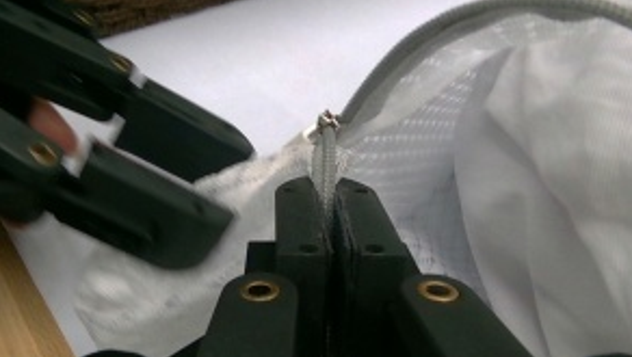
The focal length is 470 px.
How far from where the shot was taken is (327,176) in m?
0.118

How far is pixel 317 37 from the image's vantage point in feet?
0.947

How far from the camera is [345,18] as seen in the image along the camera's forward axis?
30.7 cm

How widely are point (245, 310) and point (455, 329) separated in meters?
0.029

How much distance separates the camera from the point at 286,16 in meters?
0.303

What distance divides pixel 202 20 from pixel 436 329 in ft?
0.882

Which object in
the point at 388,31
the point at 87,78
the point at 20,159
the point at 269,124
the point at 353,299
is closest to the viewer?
the point at 353,299

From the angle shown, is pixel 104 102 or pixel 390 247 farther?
pixel 104 102

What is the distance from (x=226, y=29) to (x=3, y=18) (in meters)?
0.174

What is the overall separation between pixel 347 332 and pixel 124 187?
0.212ft

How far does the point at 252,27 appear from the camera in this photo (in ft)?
0.951

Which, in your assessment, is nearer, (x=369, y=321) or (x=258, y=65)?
(x=369, y=321)

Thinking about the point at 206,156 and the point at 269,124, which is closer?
the point at 206,156

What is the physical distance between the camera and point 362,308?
7.8cm

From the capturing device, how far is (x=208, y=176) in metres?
0.148

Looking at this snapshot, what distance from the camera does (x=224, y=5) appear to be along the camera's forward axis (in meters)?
0.303

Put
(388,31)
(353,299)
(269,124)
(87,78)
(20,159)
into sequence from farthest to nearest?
(388,31) → (269,124) → (87,78) → (20,159) → (353,299)

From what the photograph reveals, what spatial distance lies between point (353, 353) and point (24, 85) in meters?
0.119

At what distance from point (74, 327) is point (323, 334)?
0.116 m

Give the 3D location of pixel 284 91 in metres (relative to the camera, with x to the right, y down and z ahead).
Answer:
(-0.017, -0.046, 0.251)

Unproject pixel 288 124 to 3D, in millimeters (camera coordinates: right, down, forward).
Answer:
(-14, -27, 235)

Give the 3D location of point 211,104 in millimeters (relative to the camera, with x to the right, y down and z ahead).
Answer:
(-54, -37, 238)

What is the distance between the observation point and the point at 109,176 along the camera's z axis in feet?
0.391
